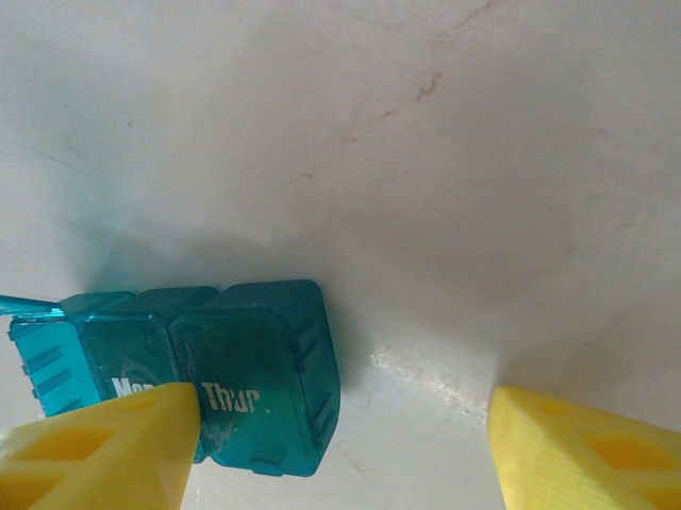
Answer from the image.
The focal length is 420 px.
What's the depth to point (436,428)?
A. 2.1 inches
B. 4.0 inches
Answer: B. 4.0 inches
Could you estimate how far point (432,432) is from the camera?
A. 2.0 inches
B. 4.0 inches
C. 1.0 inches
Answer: B. 4.0 inches
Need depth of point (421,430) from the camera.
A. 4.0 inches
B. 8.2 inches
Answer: A. 4.0 inches
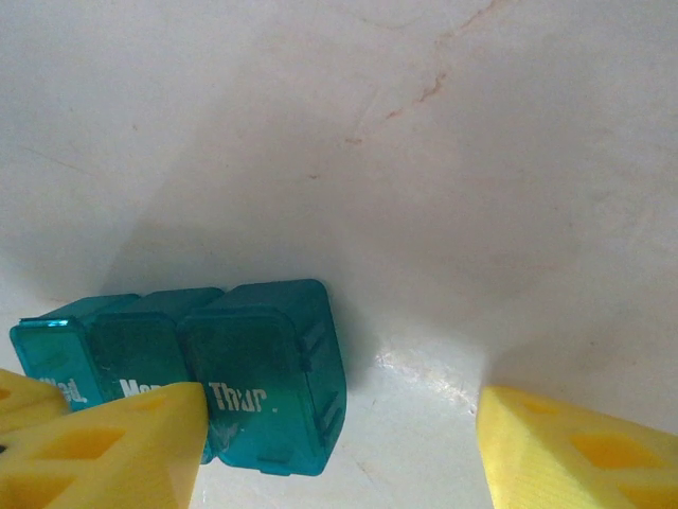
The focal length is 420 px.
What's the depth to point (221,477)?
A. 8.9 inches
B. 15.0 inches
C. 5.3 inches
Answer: C. 5.3 inches
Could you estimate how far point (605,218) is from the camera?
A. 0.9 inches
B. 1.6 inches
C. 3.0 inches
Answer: C. 3.0 inches
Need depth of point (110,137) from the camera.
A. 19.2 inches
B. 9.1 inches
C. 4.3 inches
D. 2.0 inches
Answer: C. 4.3 inches
